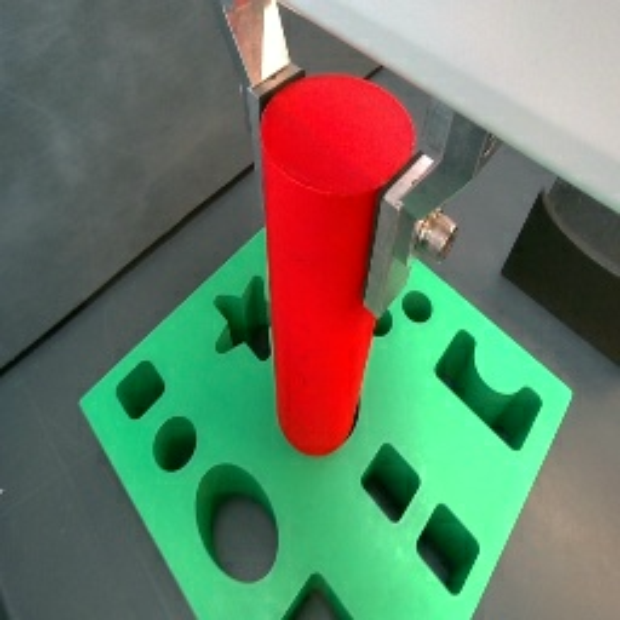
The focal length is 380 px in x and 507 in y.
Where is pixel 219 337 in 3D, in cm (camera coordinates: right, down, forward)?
(-5.8, 1.3, 26.5)

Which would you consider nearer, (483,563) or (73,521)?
(483,563)

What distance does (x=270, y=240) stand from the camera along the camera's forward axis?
13.9 cm

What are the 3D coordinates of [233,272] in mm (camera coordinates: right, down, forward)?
(-53, -23, 290)

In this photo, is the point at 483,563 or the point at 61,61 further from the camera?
the point at 61,61

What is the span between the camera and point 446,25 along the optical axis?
67mm

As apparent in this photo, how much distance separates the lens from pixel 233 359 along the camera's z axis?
0.26 metres

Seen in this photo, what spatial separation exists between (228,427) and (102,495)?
4.28 inches

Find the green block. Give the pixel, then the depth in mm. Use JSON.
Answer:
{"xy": [337, 529], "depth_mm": 209}

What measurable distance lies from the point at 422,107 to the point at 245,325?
0.32 metres

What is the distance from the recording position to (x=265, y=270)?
29.2 centimetres

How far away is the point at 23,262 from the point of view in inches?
12.09

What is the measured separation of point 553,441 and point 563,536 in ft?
0.17

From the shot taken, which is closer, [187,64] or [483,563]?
[483,563]

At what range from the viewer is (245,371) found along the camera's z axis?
253mm

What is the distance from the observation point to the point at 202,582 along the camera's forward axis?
19.8cm

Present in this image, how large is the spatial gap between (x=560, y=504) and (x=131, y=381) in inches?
11.92

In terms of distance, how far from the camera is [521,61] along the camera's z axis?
62mm
